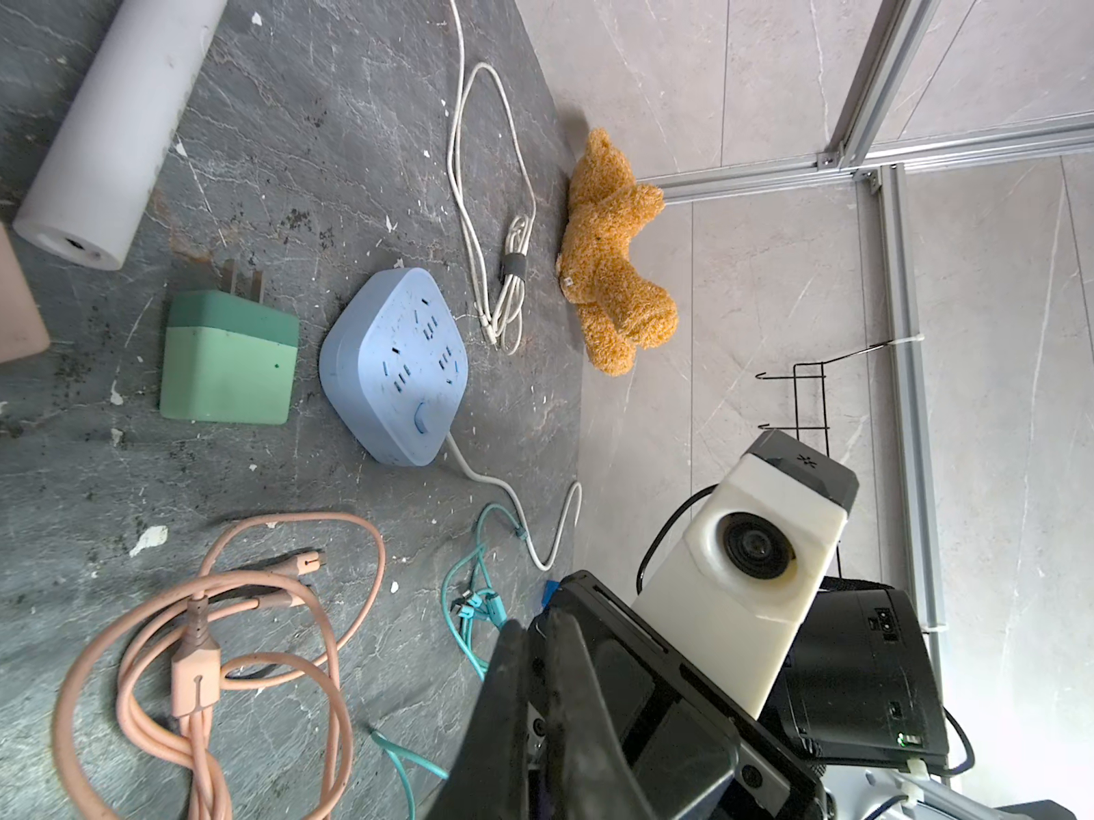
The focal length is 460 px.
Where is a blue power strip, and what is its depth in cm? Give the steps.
Position in the image: (394, 362)
Edge pixels: (358, 291), (437, 456)
Size in pixels = √((437 − 358)² + (456 − 291)²) = 183 px
Physical size ≈ 10.6 cm
Depth = focal length × physical size ÷ size in pixels = 460 × 10.6 ÷ 183 = 26.6 cm
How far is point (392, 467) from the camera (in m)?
0.304
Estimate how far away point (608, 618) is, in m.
0.151
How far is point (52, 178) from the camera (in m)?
0.133
